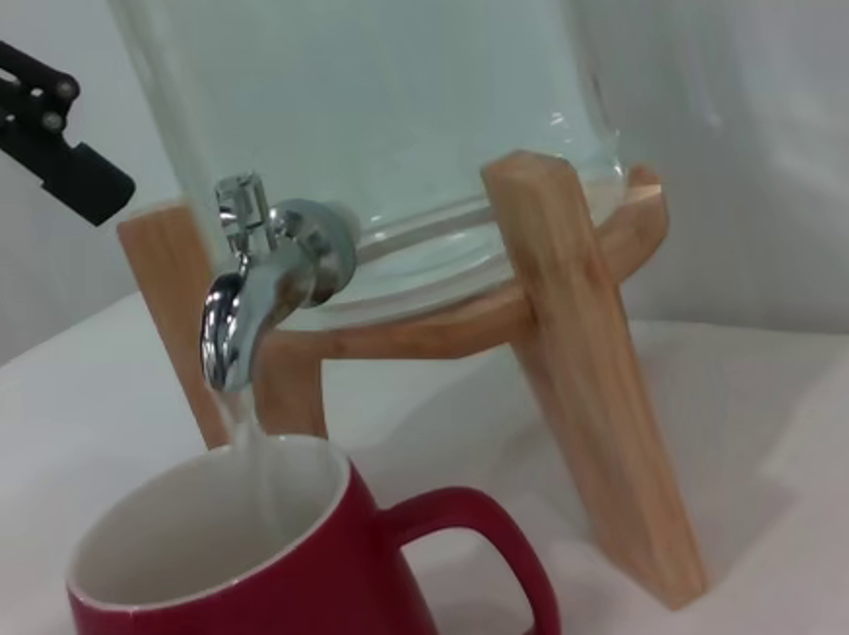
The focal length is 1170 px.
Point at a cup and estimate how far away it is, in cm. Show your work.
Pixel: (323, 575)
Endpoints: (74, 554), (535, 554)
Size in the image = 535 - 74 = 461 px
Real size: about 12.5 cm
Depth = focal length * real size / size in the image = 1170 * 12.5 / 461 = 31.7 cm
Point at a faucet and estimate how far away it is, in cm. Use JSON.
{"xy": [292, 249], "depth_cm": 34.5}
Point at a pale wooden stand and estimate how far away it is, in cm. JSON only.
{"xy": [560, 313], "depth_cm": 33.6}
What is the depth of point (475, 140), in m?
0.364
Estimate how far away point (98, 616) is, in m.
0.289
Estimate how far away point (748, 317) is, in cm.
51.8
